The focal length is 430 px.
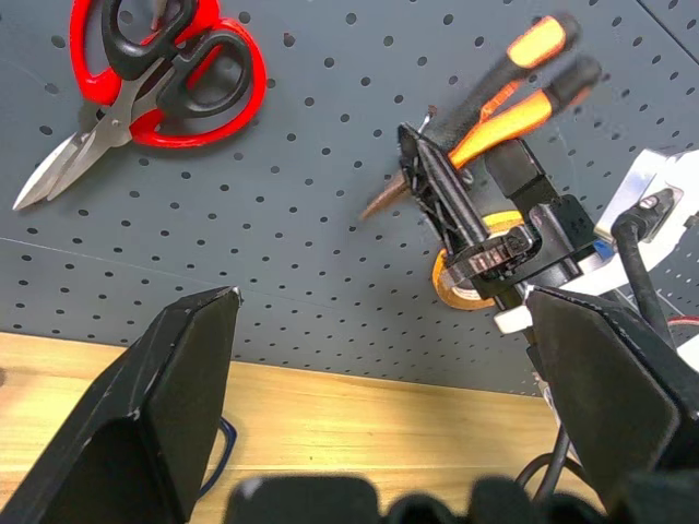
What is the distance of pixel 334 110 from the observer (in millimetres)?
254

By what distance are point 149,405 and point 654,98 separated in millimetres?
362

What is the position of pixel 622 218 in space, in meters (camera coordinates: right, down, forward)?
(0.111, -0.018, 0.172)

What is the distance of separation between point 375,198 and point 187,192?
0.125 metres

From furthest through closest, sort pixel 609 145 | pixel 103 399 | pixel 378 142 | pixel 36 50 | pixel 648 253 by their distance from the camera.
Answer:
pixel 609 145 → pixel 378 142 → pixel 36 50 → pixel 648 253 → pixel 103 399

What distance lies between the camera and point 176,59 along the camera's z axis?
197 millimetres

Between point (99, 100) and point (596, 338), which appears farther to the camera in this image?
point (99, 100)

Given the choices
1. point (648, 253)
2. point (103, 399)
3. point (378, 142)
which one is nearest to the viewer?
point (103, 399)

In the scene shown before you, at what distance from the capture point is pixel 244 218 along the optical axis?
29.5 centimetres

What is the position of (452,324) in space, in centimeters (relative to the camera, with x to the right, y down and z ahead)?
(10.4, 6.1, 42.9)

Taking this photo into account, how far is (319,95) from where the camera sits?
0.246 meters

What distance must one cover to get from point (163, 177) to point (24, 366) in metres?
0.184

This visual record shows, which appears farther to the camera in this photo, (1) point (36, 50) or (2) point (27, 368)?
(2) point (27, 368)

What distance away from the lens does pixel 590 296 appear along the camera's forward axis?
9.0cm

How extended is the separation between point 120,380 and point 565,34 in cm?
28.0

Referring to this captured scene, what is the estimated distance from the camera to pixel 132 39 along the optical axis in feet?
0.673

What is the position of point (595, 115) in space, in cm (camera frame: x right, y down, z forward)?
(17.1, -10.3, 29.5)

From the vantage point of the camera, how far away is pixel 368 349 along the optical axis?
43.2 centimetres

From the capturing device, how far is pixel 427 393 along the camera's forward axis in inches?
19.35

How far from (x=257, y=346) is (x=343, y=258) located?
124 mm

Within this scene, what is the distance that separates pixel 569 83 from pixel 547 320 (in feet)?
0.661

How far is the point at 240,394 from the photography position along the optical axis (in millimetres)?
377

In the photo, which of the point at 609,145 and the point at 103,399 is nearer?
the point at 103,399
